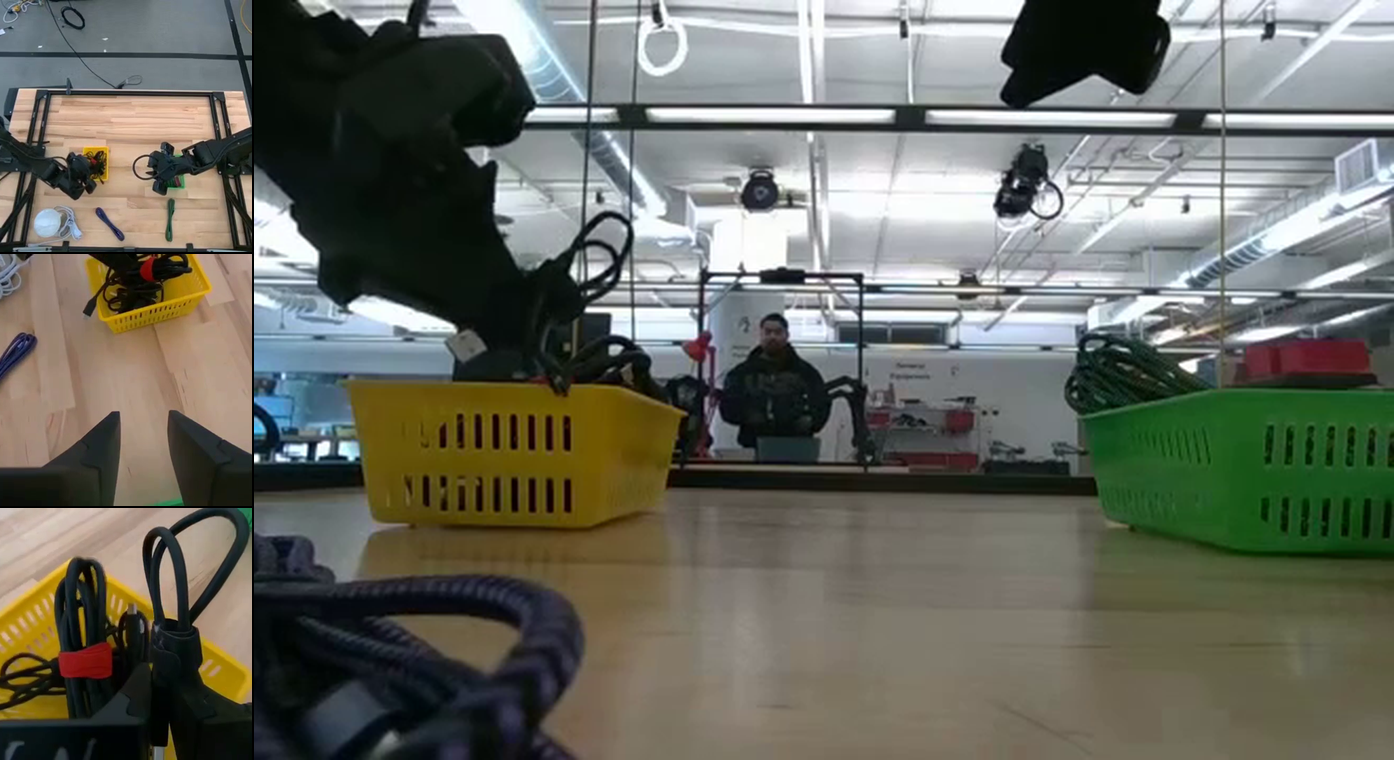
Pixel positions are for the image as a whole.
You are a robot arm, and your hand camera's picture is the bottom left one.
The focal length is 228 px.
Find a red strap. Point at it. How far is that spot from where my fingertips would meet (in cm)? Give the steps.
Where the fingertips would meet: pixel (159, 675), depth ≈ 11.0 cm
Red strap: pixel (84, 660), depth ≈ 11.8 cm
Ahead = object depth - fingertip depth = 11.8 - 11.0 = 0.8 cm
Right of the fingertips ≈ -3.8 cm
Down from the fingertips ≈ -0.7 cm
Distance = sqrt(ahead^2 + right^2 + down^2) = sqrt(0.8^2 + (-3.8)^2 + (-0.7)^2) = 3.9 cm
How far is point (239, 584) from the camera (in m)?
0.258
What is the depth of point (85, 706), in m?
0.123
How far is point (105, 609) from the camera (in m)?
0.126
